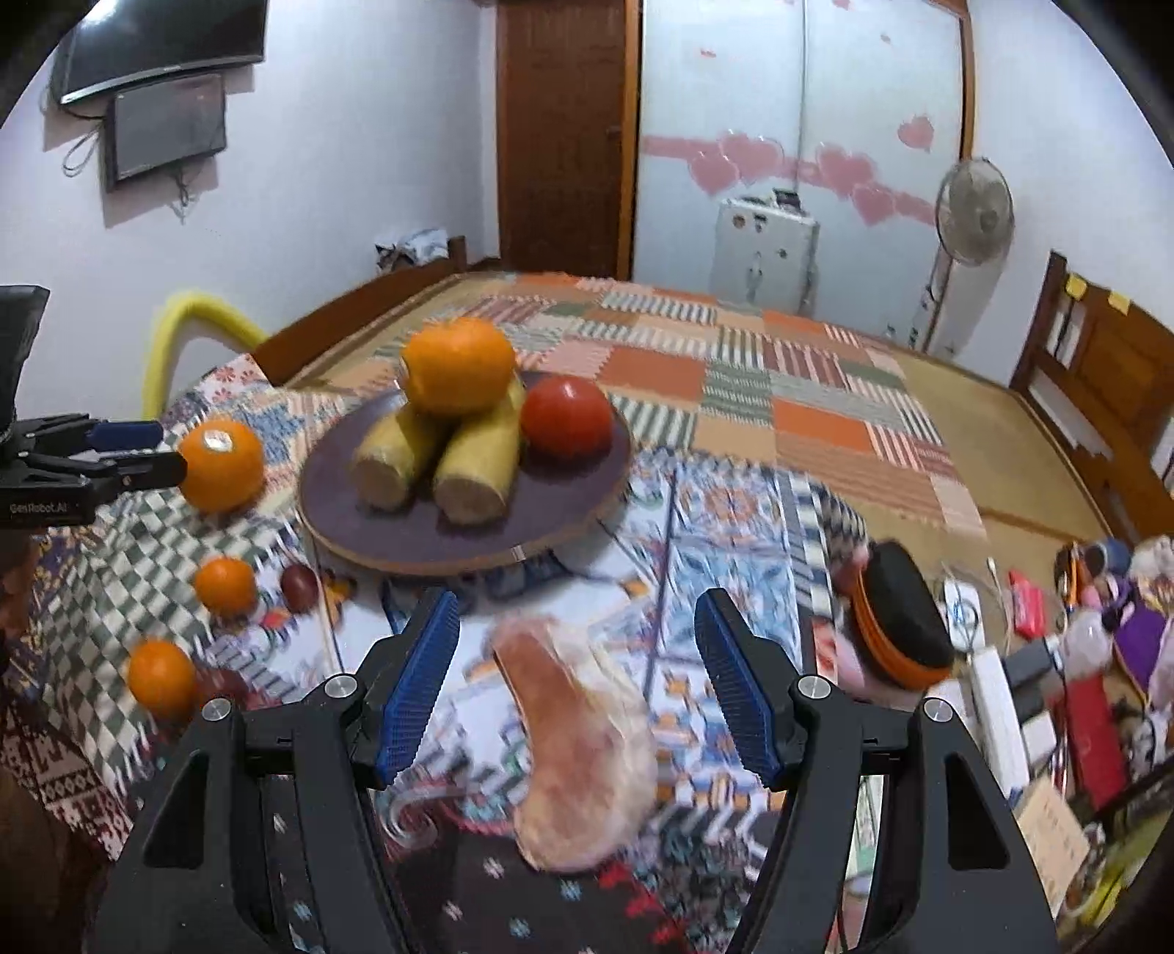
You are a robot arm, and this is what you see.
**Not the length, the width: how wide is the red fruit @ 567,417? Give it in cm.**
I'd say 5.1 cm.

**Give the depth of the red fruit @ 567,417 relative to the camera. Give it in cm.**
Close to 23.8 cm.

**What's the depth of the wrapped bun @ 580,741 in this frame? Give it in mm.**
The depth is 134 mm.

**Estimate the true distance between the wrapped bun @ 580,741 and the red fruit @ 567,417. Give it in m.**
Straight line: 0.159 m.

